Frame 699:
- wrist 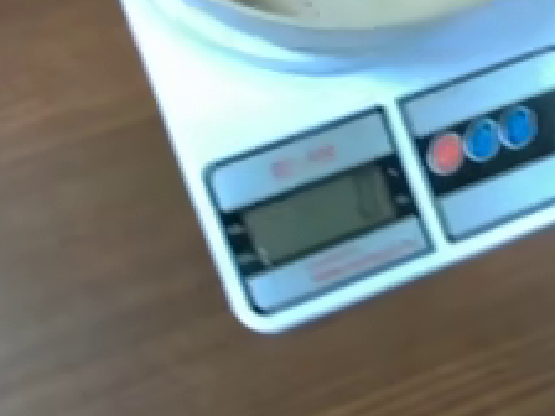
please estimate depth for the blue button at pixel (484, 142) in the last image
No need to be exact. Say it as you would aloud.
two hundred eighty-six millimetres
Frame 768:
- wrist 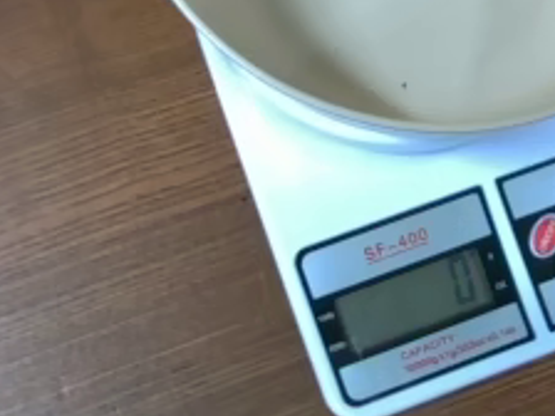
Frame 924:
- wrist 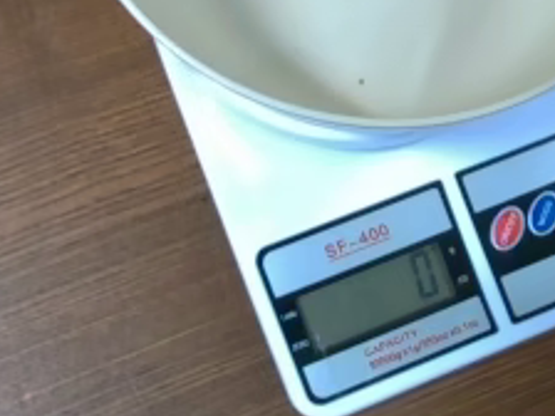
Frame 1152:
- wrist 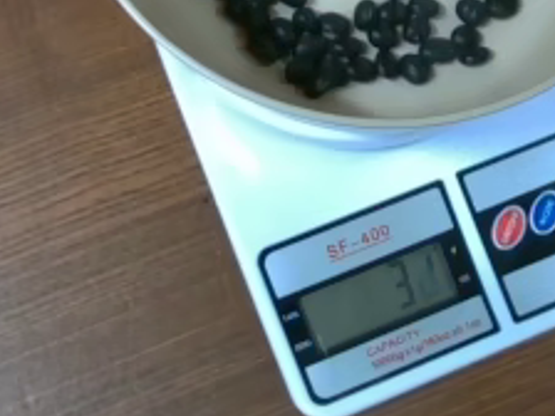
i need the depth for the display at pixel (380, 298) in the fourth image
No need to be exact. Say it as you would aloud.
two hundred sixty-nine millimetres
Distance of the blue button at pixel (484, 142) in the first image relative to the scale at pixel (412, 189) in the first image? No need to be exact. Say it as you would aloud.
thirty-two millimetres
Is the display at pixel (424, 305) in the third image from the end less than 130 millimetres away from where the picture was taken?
no
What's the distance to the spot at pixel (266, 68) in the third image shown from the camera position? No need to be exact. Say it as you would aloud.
two hundred fifty-eight millimetres
